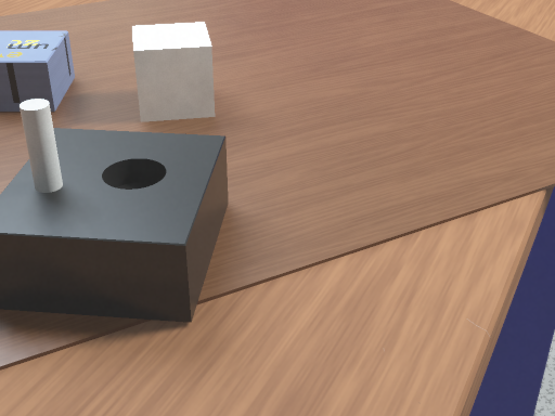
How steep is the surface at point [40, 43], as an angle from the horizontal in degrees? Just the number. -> 0
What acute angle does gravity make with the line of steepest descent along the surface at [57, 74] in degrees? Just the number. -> 0
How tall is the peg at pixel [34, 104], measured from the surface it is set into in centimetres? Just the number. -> 3.8
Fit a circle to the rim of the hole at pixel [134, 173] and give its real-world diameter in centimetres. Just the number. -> 2.8
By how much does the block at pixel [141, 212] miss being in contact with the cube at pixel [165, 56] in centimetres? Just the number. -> 8.9
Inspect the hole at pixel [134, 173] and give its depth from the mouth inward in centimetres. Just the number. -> 1.2
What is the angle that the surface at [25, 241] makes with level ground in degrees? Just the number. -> 88
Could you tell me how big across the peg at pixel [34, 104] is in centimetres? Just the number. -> 1.2
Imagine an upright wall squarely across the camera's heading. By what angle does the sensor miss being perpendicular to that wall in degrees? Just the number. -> 58
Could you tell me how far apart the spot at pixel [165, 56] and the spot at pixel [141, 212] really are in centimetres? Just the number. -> 16.9
